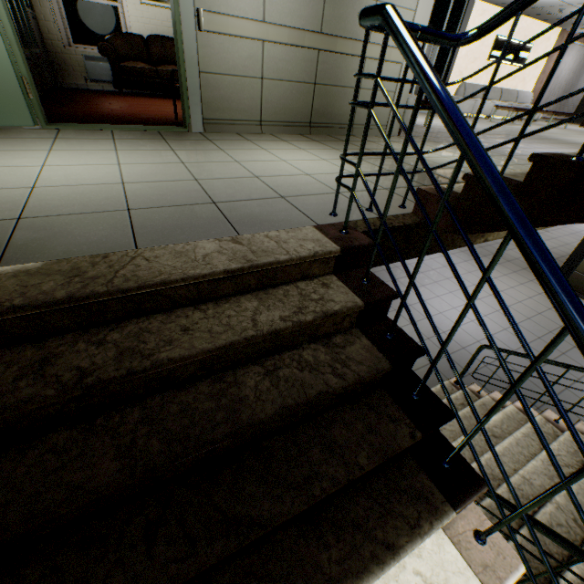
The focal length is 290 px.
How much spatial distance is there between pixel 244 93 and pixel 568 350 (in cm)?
809

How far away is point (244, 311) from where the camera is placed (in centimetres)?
135

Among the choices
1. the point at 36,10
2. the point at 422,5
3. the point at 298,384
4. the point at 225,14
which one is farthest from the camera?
the point at 36,10

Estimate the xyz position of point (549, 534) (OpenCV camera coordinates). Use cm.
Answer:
(159, 150, 180)

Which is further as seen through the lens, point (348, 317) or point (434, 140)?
point (434, 140)

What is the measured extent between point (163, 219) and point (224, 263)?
58 cm

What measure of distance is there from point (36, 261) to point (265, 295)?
0.97 meters

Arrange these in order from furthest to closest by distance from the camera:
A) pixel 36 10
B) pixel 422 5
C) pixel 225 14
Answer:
pixel 36 10
pixel 422 5
pixel 225 14

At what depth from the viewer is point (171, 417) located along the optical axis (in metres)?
1.09

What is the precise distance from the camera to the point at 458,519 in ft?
4.50

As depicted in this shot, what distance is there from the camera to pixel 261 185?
2293mm

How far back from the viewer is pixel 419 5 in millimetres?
4188

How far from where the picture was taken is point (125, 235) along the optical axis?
1.46 meters

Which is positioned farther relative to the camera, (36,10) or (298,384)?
(36,10)

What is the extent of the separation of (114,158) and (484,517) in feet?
11.4

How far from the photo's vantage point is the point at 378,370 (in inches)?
53.9

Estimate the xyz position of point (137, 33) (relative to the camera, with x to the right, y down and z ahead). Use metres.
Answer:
(-3.48, -5.82, 6.57)

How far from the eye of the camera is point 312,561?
42.1 inches

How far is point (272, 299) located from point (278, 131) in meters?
3.73

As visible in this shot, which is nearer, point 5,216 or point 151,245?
point 151,245

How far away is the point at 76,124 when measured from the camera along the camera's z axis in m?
3.35

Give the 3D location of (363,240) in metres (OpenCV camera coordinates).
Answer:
(0.41, -0.29, 1.67)

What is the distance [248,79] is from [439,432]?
4.34 m
